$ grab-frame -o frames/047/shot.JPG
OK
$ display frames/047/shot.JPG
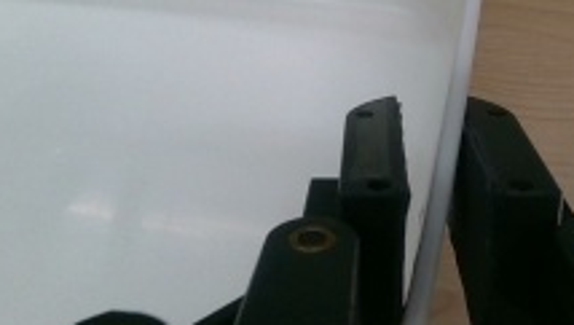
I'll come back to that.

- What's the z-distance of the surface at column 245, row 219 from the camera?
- 19.2 cm
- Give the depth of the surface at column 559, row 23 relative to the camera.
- 20.9 cm
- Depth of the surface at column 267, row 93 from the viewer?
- 21.4 cm
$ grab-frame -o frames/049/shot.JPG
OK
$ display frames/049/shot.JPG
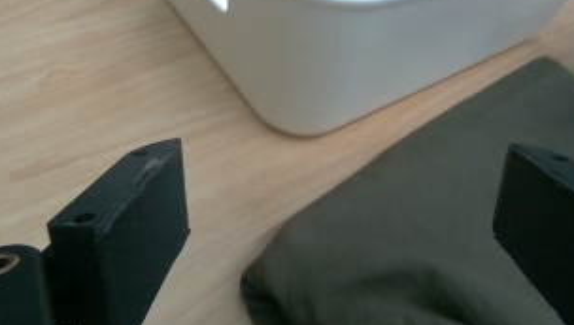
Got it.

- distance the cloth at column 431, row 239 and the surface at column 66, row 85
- 21.2 cm
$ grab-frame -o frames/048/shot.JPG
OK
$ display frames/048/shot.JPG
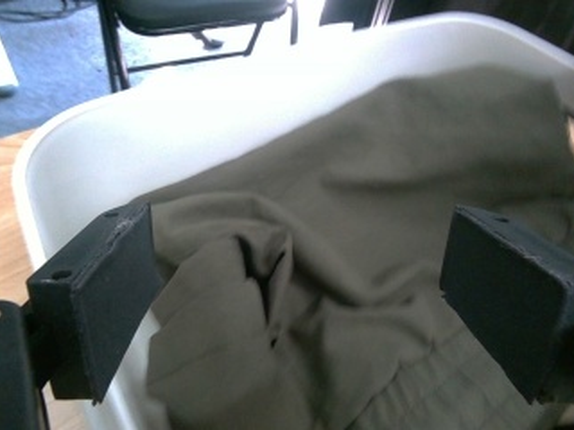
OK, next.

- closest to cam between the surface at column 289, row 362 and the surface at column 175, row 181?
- the surface at column 289, row 362
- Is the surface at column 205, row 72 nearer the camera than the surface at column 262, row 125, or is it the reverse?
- the surface at column 205, row 72
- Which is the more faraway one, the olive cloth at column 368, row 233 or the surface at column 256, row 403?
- the olive cloth at column 368, row 233
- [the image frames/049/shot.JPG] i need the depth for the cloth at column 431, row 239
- 18.6 cm
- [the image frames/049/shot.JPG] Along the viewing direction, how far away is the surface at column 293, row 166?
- 21.9 cm
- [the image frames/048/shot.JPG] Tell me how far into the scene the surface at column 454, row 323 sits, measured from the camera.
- 17.2 cm
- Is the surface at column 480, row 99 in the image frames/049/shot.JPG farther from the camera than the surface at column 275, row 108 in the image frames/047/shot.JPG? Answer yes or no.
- yes
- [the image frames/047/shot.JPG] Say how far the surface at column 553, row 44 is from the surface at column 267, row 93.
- 10.8 cm
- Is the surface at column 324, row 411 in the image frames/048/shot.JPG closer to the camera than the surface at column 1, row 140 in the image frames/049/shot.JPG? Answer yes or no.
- yes
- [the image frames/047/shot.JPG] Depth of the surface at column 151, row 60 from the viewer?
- 23.3 cm
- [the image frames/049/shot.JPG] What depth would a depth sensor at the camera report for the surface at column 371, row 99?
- 22.2 cm
